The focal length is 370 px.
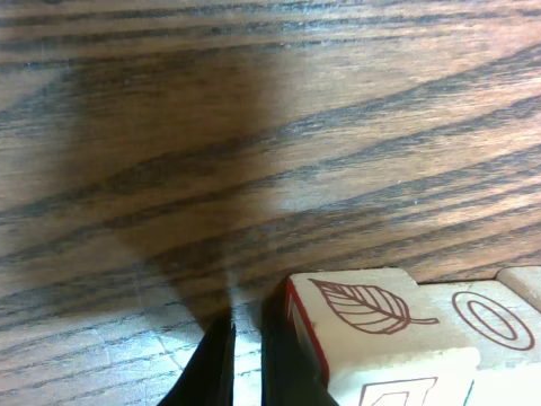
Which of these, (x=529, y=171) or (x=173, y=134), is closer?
(x=173, y=134)

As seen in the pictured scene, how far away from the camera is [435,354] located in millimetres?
71

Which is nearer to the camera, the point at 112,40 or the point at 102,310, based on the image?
the point at 112,40

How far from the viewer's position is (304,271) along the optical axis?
0.303ft

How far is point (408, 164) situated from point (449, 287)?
0.038 m

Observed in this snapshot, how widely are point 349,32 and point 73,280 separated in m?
0.079

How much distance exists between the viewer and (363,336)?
73 millimetres

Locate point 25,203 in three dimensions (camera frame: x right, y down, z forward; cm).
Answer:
(-5.0, 0.0, 7.0)

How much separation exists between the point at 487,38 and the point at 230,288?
7.8 cm

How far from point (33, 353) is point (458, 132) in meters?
0.114

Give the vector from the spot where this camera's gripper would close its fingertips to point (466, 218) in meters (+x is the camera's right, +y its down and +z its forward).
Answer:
(0.058, -0.030, 0.001)

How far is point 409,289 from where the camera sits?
89 millimetres

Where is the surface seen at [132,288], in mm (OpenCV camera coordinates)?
(-33, 20, 84)

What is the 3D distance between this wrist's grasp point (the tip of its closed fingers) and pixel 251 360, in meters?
0.013

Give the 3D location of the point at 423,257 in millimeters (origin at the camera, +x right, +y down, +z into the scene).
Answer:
(40, 14, 99)

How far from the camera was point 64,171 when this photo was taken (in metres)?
0.070

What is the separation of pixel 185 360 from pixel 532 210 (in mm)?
99

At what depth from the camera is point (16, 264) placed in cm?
7.5

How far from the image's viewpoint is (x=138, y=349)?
92mm

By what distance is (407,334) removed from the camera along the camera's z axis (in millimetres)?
74

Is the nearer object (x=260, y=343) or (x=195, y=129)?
(x=195, y=129)

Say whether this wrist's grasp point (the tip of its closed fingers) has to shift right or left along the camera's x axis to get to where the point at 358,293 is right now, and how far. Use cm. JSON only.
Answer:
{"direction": "right", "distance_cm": 2.9}

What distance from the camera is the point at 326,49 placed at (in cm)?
7.1

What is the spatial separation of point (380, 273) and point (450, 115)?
4.0 cm
